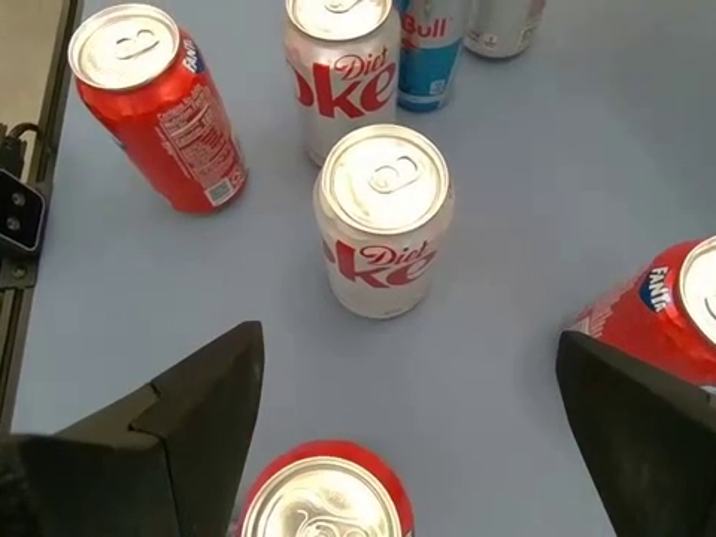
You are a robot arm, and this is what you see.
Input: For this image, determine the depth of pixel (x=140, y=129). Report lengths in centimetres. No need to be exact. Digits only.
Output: 25
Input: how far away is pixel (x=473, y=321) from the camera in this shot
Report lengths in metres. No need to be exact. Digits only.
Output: 0.31
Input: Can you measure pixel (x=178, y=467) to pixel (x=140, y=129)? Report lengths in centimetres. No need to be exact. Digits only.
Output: 23
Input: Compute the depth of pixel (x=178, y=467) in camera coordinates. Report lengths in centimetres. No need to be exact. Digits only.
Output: 6
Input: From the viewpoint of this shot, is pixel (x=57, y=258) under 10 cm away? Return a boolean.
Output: false
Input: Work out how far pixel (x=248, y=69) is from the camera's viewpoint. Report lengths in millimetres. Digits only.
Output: 392
